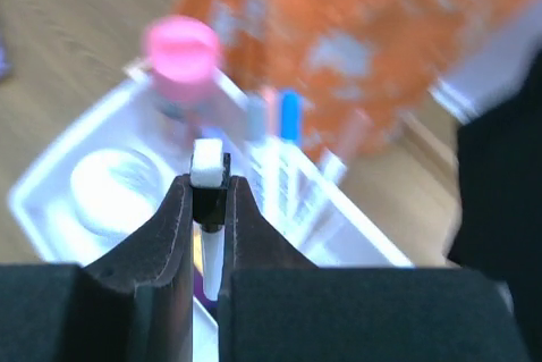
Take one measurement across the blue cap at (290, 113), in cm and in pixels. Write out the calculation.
Real span ≈ 3.2 cm
Opposite edges: (290, 90), (290, 141)
Apparent span = 141 − 90 = 51 px
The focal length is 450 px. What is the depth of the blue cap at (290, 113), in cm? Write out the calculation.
Depth = focal length × real span ÷ apparent span = 450 × 3.2 ÷ 51 = 28.2 cm
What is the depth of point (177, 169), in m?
0.345
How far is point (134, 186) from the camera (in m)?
0.299
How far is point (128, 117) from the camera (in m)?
0.318
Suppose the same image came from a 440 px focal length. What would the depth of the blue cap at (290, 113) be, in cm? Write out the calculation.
Depth = focal length × real span ÷ apparent span = 440 × 3.2 ÷ 51 = 27.6 cm
